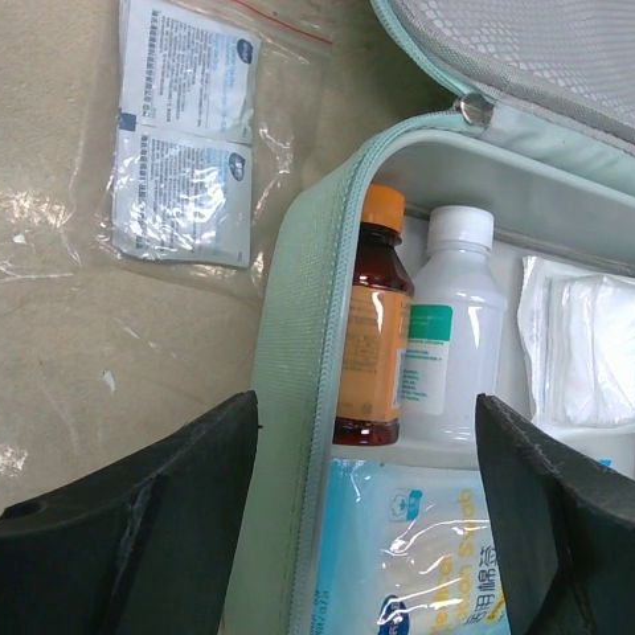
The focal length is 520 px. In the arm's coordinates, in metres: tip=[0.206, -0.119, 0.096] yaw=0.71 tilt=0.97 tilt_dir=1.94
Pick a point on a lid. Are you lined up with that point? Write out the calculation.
Lid: pixel (382, 208)
Where the gripper would land, going straight down: (285, 386)
Gap right in the picture ≈ 0.025 m
Gap up in the picture ≈ 0.071 m
Picture right, in the arm's axes = (cos(yaw), sin(yaw)) = (cos(0.71), sin(0.71)) = (0.758, 0.652)
Picture up, in the arm's axes = (-sin(yaw), cos(yaw)) = (-0.652, 0.758)
Move = gap right × picture right + gap up × picture up = 0.025 × (0.758, 0.652) + 0.071 × (-0.652, 0.758) = (-0.027, 0.070) m
New position = tip + move = (0.206, -0.119) + (-0.027, 0.070) = (0.179, -0.049) m
Length of the move = √((-0.027)² + 0.070²) = 0.075 m
Lined up (within 0.02 m)? 0.075 ≥ 0.02, so no
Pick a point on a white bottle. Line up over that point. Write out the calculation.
White bottle: pixel (459, 303)
Where the gripper would land, going straight down: (285, 386)
Gap right in the picture ≈ 0.058 m
Gap up in the picture ≈ 0.035 m
Picture right, in the arm's axes = (cos(yaw), sin(yaw)) = (cos(0.71), sin(0.71)) = (0.758, 0.652)
Picture up, in the arm's axes = (-sin(yaw), cos(yaw)) = (-0.652, 0.758)
Move = gap right × picture right + gap up × picture up = 0.058 × (0.758, 0.652) + 0.035 × (-0.652, 0.758) = (0.021, 0.064) m
New position = tip + move = (0.206, -0.119) + (0.021, 0.064) = (0.227, -0.055) m
Length of the move = √(0.021² + 0.064²) = 0.067 m
Already lined up (within 0.02 m)? 0.067 ≥ 0.02, so no
